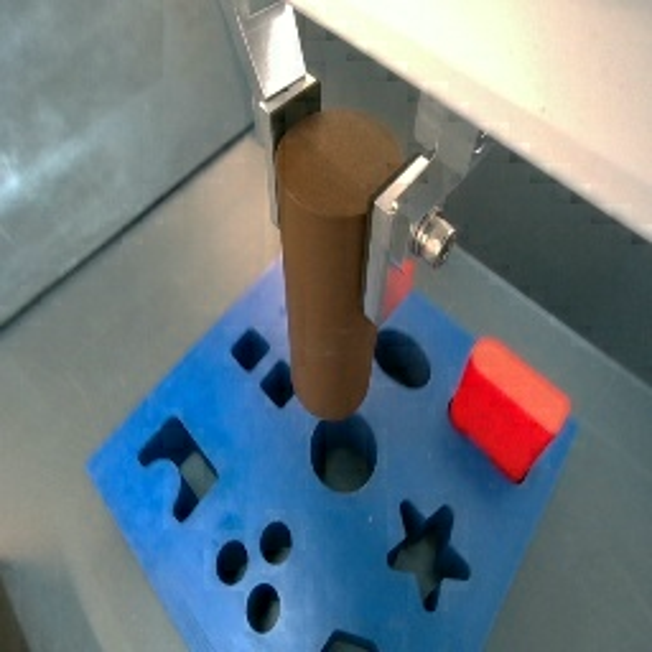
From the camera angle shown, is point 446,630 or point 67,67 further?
point 67,67

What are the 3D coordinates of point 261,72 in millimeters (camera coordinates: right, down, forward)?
(-18, -59, 122)

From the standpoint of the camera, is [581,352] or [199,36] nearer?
[581,352]

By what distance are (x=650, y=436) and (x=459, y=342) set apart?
0.162 m

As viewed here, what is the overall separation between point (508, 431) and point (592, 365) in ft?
0.535

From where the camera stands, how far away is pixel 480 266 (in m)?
0.380

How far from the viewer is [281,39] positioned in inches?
4.81

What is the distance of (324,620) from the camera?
213 millimetres

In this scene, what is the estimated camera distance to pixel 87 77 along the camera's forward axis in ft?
1.329

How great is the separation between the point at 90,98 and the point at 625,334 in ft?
1.709

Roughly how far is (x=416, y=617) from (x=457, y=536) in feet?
0.137

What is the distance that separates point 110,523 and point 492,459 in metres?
0.268

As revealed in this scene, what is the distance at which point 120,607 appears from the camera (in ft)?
0.869

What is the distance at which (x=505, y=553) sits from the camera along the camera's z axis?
0.223 m

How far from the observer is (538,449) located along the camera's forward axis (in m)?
0.212

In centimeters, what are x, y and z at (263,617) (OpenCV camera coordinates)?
(-3.4, 13.7, 24.6)

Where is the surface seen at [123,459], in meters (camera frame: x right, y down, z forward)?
(-0.127, 0.066, 0.258)

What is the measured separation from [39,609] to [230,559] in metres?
0.140

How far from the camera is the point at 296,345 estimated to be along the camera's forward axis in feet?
0.538

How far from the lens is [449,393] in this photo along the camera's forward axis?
0.881 feet

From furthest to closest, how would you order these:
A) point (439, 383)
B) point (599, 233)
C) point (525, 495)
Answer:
point (599, 233) → point (439, 383) → point (525, 495)

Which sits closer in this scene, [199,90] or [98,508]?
[98,508]

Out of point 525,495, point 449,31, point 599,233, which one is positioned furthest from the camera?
point 599,233
